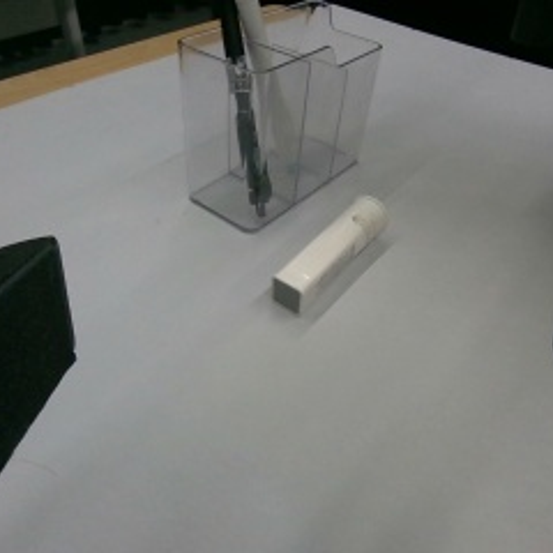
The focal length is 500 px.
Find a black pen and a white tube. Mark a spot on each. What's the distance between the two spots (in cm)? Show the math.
Black pen: at (240, 79), depth: about 24.8 cm
White tube: at (360, 224), depth: about 28.8 cm
Offset in the image plane: about 9.5 cm
Depth offset = 28.8 - 24.8 = 4.0 cm
Straight-line distance = sqrt(offset in the image plane^2 + depth offset^2) = sqrt(9.5^2 + 4.0^2) = 10.3 cm
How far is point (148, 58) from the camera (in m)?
0.55
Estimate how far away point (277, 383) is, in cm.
23.3
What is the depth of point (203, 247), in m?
0.30
